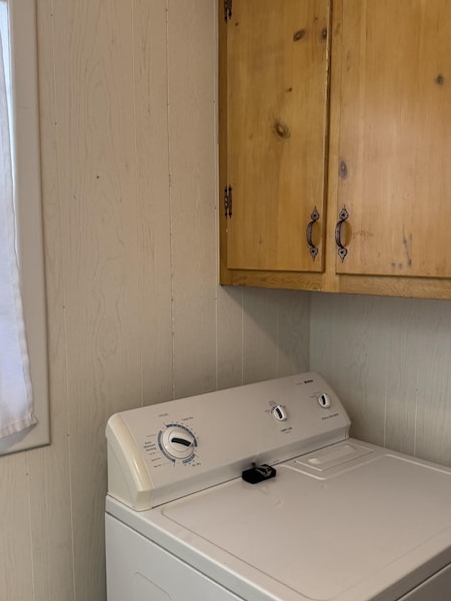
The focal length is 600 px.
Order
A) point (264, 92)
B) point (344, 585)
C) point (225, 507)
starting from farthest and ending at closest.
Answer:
point (264, 92)
point (225, 507)
point (344, 585)

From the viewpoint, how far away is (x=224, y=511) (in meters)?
1.28

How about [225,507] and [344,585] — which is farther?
[225,507]

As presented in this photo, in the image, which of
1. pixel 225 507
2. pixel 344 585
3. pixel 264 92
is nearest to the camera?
pixel 344 585

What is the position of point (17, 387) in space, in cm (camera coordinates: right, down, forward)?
(-46, 19, 134)

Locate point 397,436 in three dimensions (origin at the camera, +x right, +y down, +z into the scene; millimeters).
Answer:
(516, 410, 1757)

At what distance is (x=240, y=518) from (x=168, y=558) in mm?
166

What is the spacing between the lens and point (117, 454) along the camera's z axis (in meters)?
1.36

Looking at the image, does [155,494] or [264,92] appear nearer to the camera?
[155,494]

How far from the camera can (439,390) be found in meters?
1.64

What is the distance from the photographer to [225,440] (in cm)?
148

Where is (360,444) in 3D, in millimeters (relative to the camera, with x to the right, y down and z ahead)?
(394, 422, 1714)

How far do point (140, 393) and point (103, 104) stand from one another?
2.41ft

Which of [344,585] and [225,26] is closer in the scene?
[344,585]

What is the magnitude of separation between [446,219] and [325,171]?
335 millimetres

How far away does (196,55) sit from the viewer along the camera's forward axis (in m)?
1.65

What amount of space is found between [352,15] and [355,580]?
116 cm

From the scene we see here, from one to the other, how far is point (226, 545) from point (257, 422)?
0.47 metres

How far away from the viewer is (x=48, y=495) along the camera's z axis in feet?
4.70

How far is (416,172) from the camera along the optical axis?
124cm

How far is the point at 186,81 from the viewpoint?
1.63 metres

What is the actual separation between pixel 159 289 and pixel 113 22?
660 millimetres

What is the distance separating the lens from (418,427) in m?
1.70
